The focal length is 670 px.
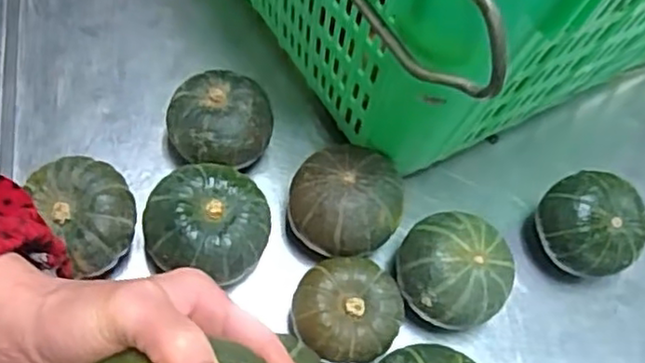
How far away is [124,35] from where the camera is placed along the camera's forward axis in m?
0.675

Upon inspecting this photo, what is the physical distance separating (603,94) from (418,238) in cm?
33.9

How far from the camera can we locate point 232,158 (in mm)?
571

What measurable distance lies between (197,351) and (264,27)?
53.4 cm

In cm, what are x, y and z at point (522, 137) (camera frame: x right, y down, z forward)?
(19.6, -4.2, 71.7)

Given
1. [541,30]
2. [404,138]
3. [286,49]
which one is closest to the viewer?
[541,30]

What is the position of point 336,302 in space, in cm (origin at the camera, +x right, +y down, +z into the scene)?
(0.8, 9.6, 52.1)

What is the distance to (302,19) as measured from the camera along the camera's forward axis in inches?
23.73

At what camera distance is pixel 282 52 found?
71.0 cm

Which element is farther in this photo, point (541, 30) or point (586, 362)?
point (586, 362)

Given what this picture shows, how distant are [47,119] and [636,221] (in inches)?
21.01

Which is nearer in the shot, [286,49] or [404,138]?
[404,138]

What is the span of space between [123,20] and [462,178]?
1.243 feet

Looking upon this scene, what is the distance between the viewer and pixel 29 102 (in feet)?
2.044

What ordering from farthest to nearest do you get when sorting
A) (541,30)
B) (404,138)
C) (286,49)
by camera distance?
(286,49) > (404,138) > (541,30)

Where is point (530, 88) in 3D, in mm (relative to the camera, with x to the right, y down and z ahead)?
(163, -73, 579)

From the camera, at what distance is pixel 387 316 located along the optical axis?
0.522 metres

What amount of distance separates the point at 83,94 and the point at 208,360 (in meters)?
0.464

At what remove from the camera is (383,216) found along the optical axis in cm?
55.5

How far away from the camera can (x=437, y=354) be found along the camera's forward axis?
0.505m

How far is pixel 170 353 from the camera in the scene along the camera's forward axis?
0.237m

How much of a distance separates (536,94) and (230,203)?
0.278 metres
